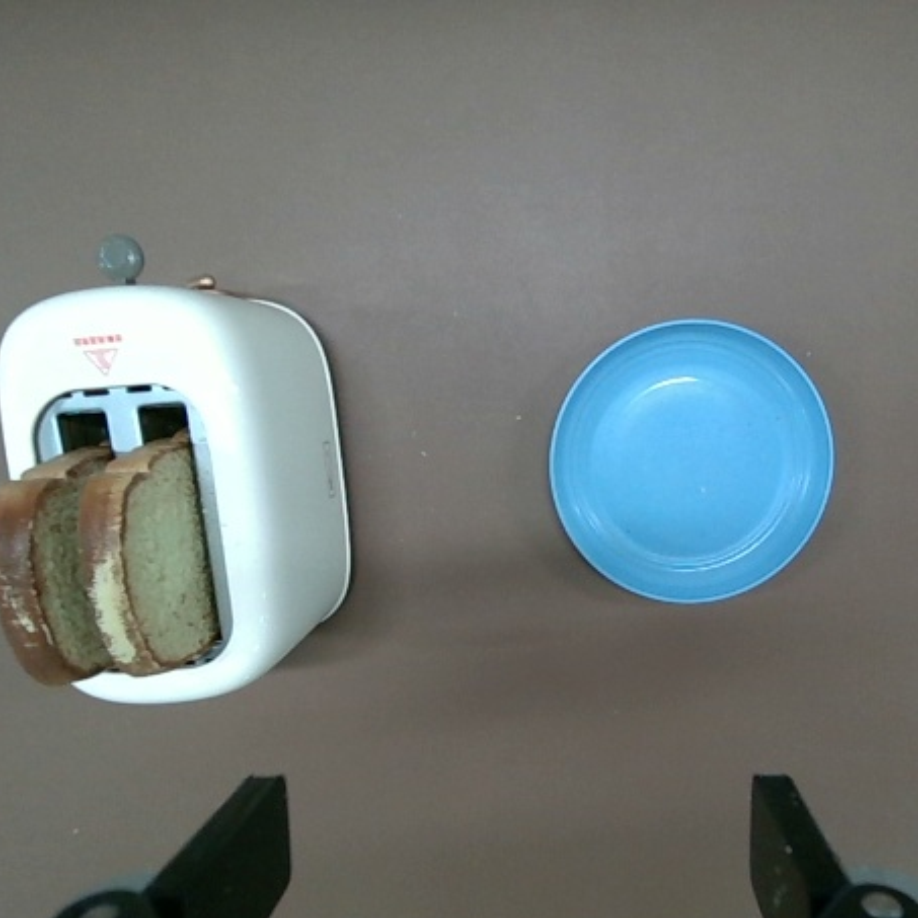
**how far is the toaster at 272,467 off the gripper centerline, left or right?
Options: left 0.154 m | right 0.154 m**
left 0.154 m

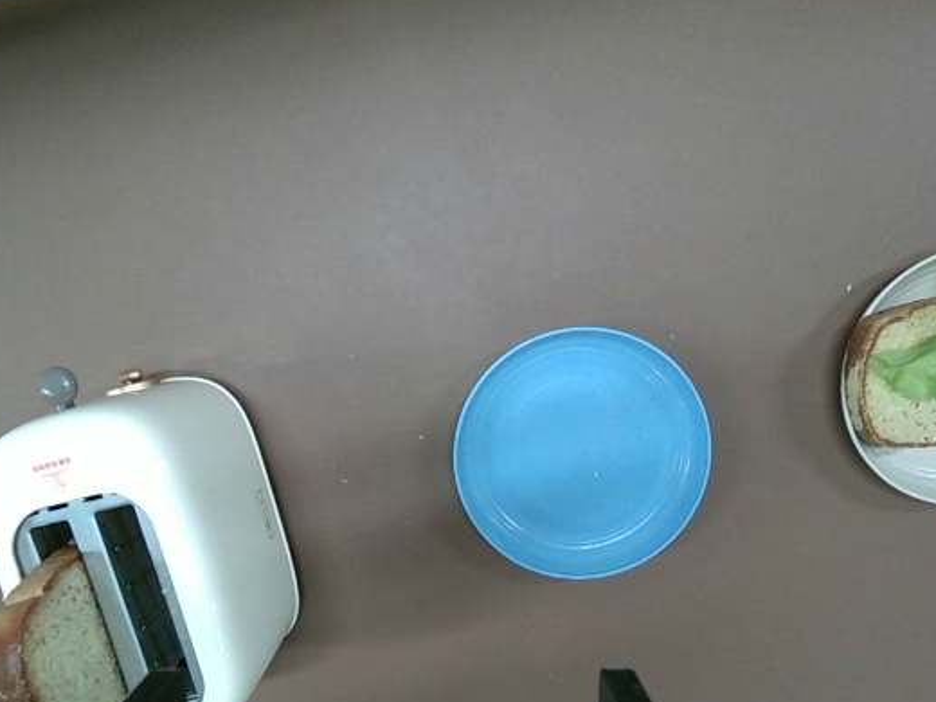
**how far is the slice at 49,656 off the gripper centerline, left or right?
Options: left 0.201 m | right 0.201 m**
left 0.201 m

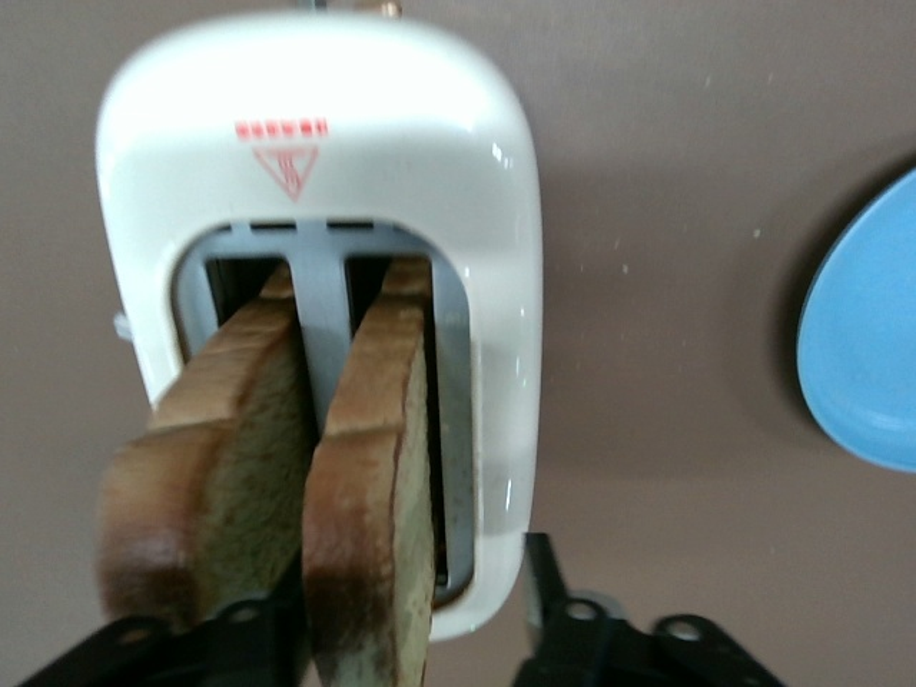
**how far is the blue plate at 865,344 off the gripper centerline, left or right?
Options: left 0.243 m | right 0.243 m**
right 0.243 m

